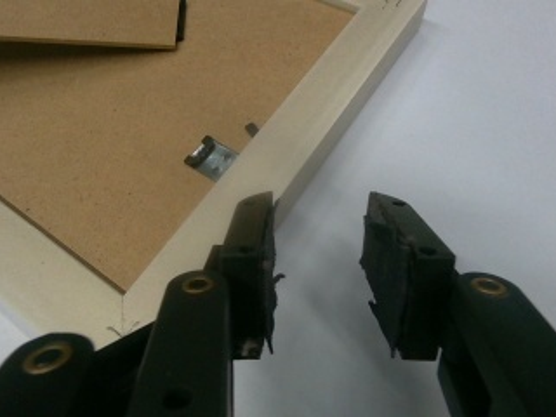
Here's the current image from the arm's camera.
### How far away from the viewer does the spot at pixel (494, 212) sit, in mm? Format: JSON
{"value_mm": 142}

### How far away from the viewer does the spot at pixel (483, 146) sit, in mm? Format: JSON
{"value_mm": 155}

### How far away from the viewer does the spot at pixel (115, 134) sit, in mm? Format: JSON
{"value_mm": 148}

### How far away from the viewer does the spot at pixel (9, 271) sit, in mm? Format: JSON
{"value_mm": 107}

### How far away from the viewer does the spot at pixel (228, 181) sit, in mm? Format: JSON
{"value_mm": 120}

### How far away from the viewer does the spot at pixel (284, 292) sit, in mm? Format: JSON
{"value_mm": 134}

